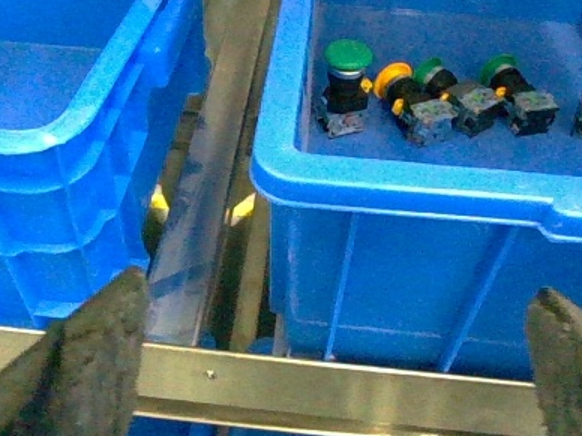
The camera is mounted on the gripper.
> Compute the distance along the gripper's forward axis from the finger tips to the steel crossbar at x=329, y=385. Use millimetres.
About 158 mm.
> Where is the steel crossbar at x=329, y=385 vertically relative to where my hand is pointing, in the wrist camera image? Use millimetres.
Down 216 mm.
